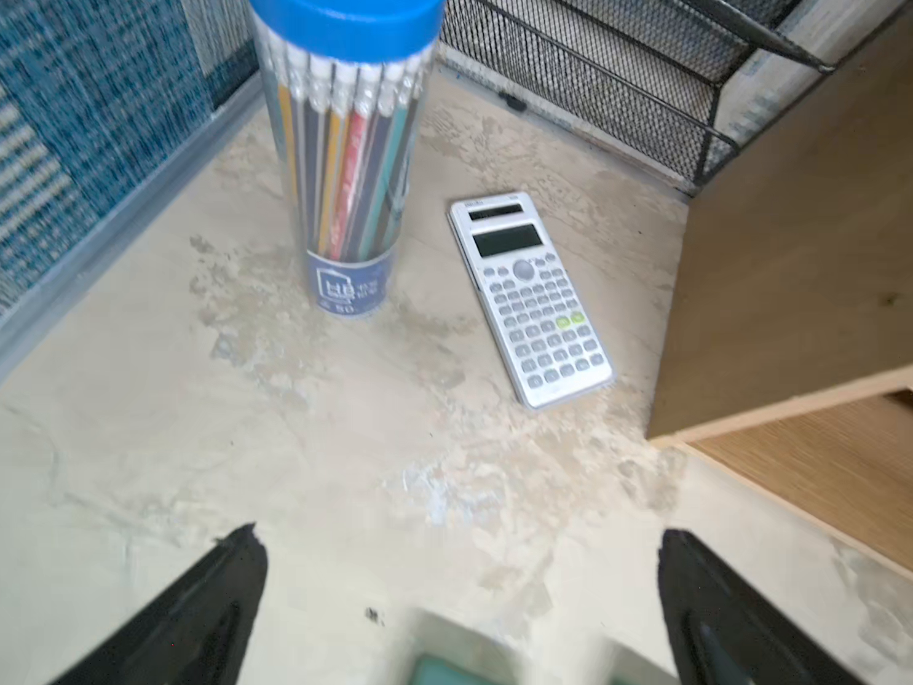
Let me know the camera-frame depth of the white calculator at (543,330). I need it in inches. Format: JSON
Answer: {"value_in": 12.3}
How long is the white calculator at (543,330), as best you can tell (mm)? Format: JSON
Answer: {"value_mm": 170}
